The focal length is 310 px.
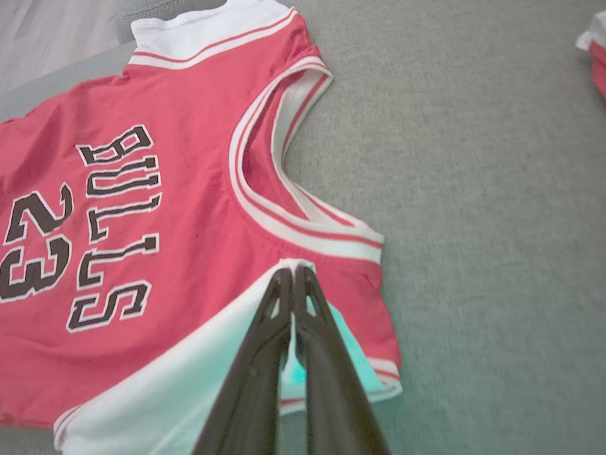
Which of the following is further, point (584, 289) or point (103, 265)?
point (103, 265)

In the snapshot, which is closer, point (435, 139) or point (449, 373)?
point (449, 373)

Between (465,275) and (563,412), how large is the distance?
72 millimetres

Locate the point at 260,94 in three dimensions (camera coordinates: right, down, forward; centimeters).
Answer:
(-3.0, -9.1, 22.0)

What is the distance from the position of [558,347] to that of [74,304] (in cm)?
27.7

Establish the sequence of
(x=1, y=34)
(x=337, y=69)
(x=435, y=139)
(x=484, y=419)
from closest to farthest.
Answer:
(x=484, y=419), (x=435, y=139), (x=337, y=69), (x=1, y=34)

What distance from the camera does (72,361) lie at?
18.0cm

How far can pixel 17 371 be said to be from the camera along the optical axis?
18.7 cm

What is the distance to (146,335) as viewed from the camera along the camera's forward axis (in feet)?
0.568

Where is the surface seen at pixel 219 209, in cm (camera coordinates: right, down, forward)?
(-5.3, -1.1, 19.5)

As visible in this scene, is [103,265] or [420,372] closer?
[420,372]

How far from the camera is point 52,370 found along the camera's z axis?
0.598 feet

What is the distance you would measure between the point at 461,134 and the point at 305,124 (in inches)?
3.78

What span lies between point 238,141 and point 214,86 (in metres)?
0.068

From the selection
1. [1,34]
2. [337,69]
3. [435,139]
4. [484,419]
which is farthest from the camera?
[1,34]

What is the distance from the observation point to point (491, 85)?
19.9 cm

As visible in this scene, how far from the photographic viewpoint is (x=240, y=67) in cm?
24.3

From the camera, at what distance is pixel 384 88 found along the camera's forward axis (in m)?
0.215

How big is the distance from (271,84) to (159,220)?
118 mm

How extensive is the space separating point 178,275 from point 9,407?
135 millimetres

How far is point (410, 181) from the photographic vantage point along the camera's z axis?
183 mm

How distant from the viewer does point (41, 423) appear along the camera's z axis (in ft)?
0.529

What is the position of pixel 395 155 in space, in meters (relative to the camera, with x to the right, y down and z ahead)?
(0.055, -0.042, 0.192)
